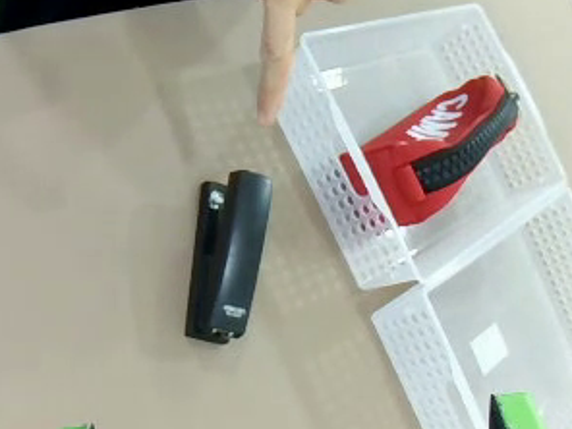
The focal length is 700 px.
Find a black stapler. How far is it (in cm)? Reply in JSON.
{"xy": [232, 219], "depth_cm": 47.0}
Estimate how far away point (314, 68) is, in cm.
51.8
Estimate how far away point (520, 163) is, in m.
0.703
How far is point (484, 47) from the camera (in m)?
0.693
